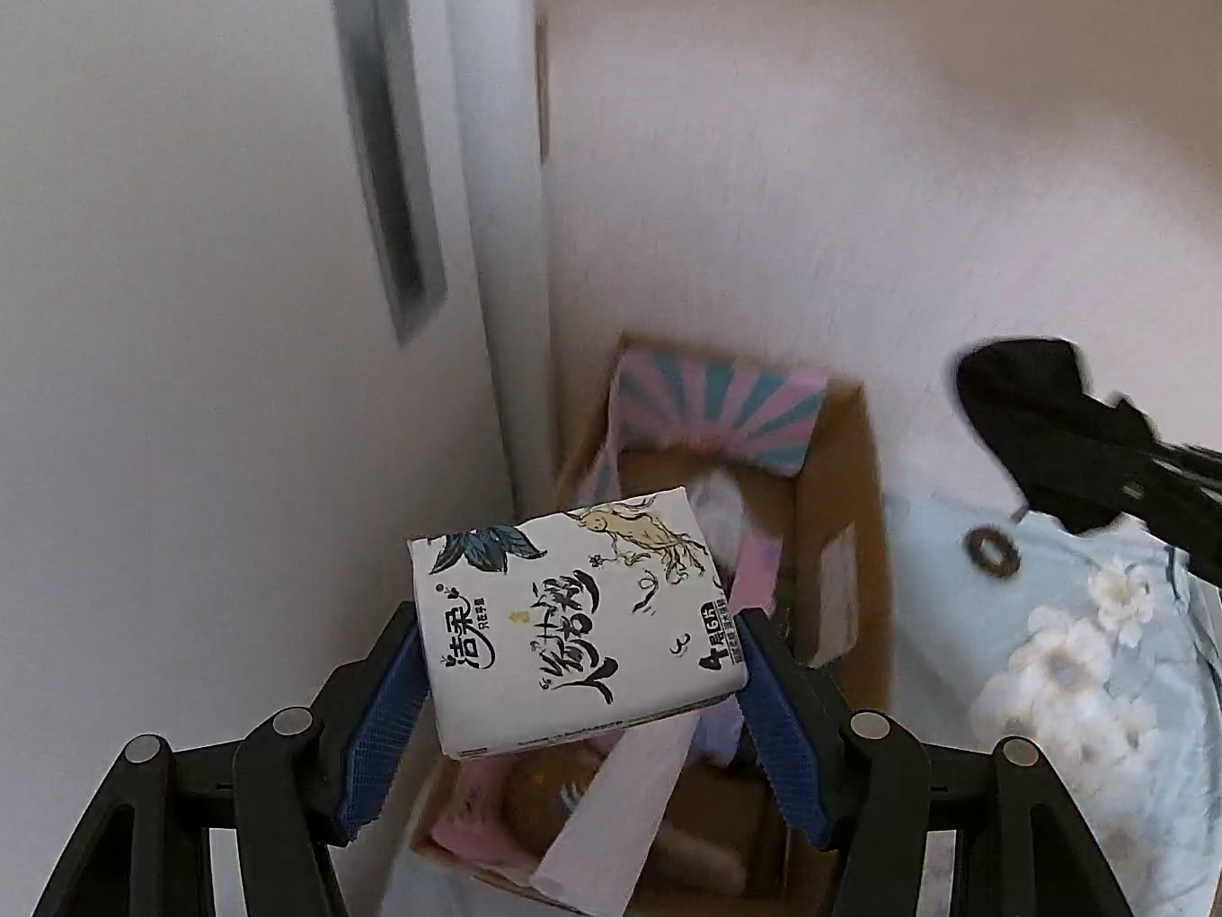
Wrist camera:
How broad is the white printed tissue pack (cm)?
It's about 6.0 centimetres across.
